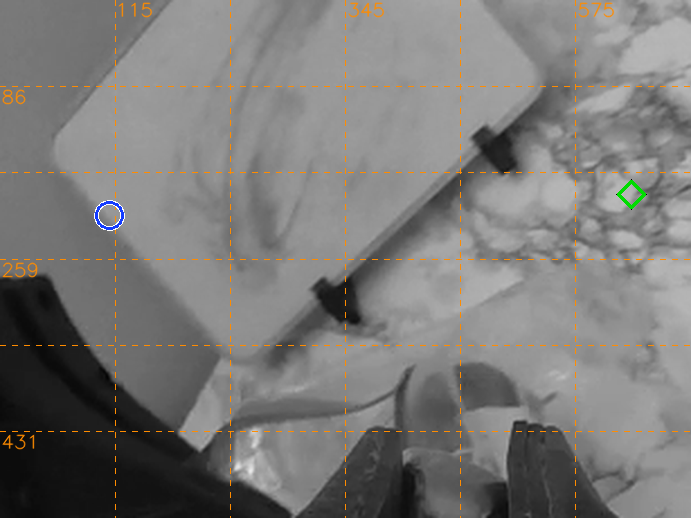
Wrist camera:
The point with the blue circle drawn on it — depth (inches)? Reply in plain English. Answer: I'd estimate 27.6 inches.
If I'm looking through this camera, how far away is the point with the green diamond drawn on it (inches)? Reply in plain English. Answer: 20.6 inches from the camera.
